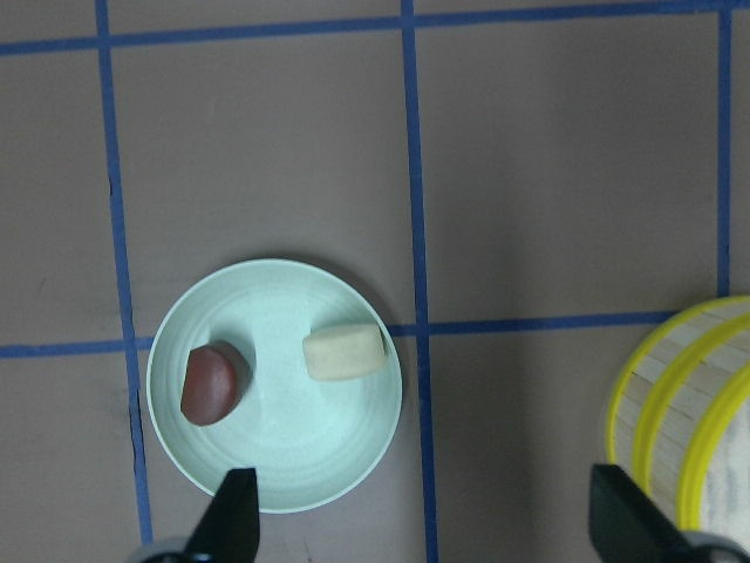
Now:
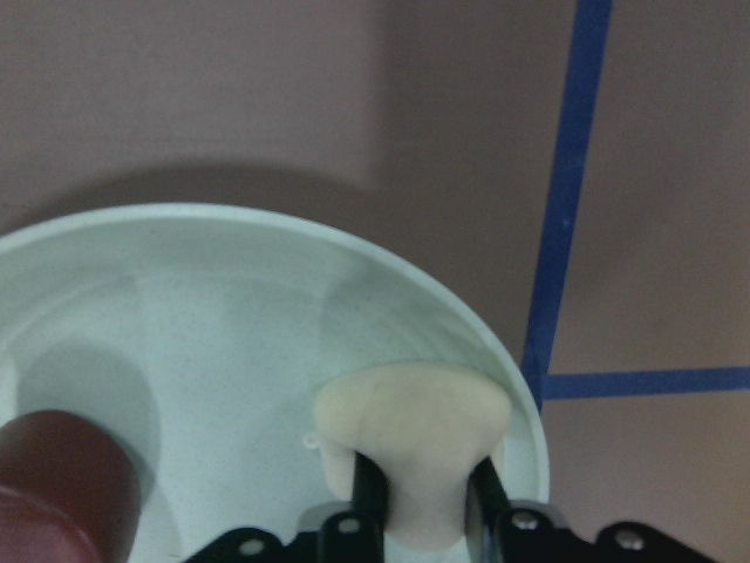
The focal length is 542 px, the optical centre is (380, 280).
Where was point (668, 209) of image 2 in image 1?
[458, 246]
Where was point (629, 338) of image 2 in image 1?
[455, 300]
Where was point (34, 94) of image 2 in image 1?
[243, 222]
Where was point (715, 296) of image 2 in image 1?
[489, 281]
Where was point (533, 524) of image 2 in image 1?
on the gripper
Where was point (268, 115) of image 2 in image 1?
[311, 223]
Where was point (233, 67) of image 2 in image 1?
[300, 210]
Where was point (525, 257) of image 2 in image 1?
[405, 267]
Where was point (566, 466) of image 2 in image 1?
[441, 362]
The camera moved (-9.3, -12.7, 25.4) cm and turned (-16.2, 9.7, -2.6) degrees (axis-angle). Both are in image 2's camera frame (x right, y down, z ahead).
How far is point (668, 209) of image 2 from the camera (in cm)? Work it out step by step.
Same point in image 1: (458, 246)
Lens distortion: small
Corrected for the turn = (458, 246) rotated by (16.2, -9.7, 2.6) degrees = (372, 88)
Disparity in x = 372 - 668 = -296 px
Pixels from centre = 372 - 380 = -8 px
Depth = (focal length * move right - pixels from centre * move ahead) / disparity = (542 * (-9.3) - (-8) * 25.4) / (-296) = (-5040.6 - (-203.2)) / (-296) = -4837.4 / (-296) = 16.3 cm
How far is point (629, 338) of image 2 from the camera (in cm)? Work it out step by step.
Same point in image 1: (455, 300)
Lens distortion: small
Corrected for the turn = (455, 300) rotated by (16.2, -9.7, 2.6) degrees = (366, 146)
Disparity in x = 366 - 629 = -263 px
Pixels from centre = 366 - 380 = -14 px
Depth = (focal length * move right - pixels from centre * move ahead) / disparity = (542 * (-9.3) - (-14) * 25.4) / (-263) = (-5040.6 - (-355.6)) / (-263) = -4685 / (-263) = 17.8 cm
